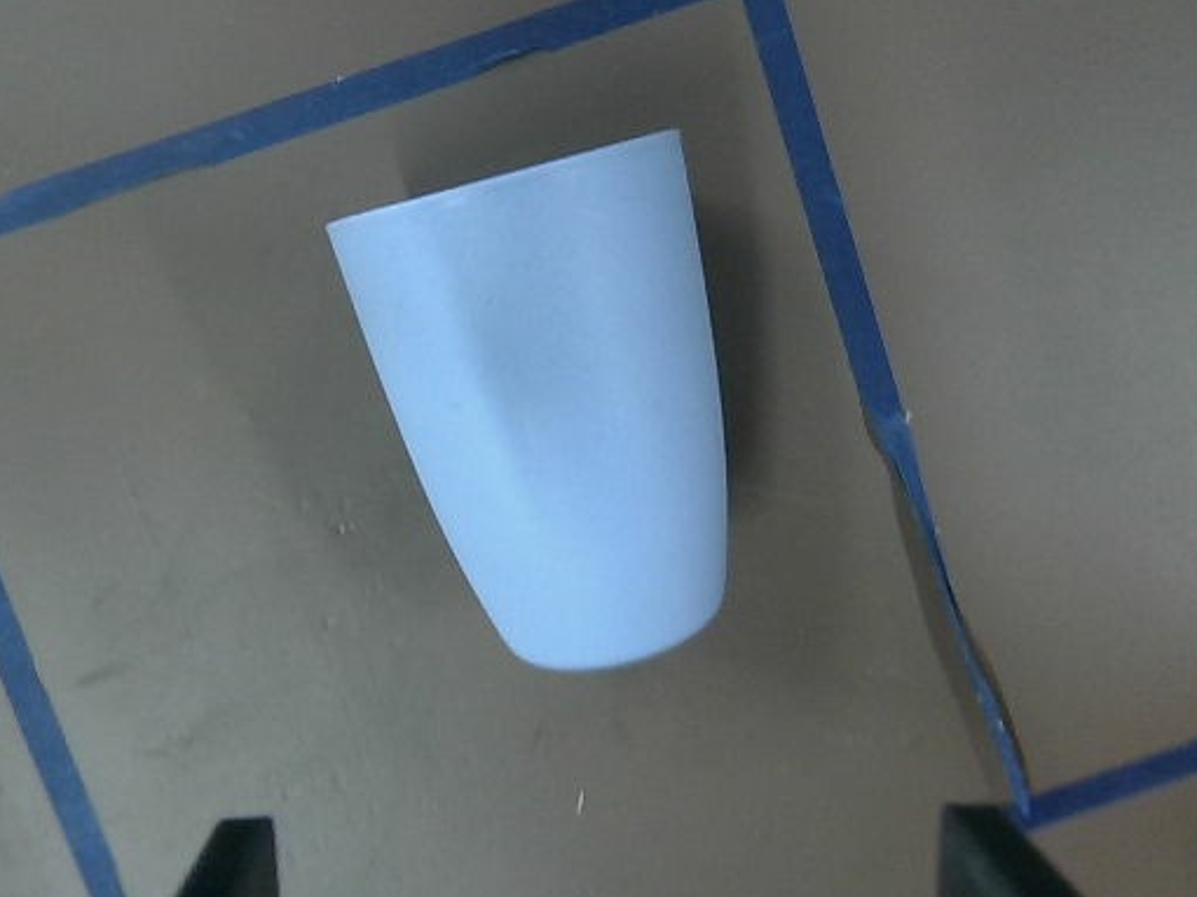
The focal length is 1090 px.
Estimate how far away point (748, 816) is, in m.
0.298
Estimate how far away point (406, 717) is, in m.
0.291
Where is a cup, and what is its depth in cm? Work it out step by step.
Location: (528, 300)
Opposite edges: (502, 177), (633, 658)
Apparent size = sqrt((633 - 502)**2 + (658 - 177)**2) = 499 px
Actual size ~ 10.6 cm
Depth = focal length * actual size / apparent size = 1090 * 10.6 / 499 = 23.2 cm
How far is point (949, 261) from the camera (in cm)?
27.9
